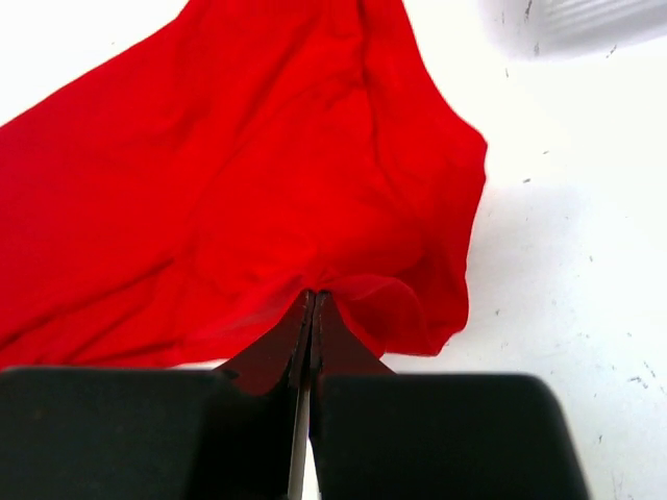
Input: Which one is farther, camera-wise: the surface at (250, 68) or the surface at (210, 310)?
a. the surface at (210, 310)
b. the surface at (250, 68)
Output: a
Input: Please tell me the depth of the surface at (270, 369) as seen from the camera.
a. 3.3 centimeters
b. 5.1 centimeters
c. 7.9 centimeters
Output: c
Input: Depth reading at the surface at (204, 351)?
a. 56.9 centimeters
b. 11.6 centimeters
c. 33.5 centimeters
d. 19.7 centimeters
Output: c
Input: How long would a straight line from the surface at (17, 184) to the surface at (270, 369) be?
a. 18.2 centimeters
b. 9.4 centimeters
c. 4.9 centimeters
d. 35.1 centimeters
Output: d
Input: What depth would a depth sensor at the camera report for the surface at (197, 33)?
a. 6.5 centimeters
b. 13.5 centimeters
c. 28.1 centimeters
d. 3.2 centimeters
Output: c
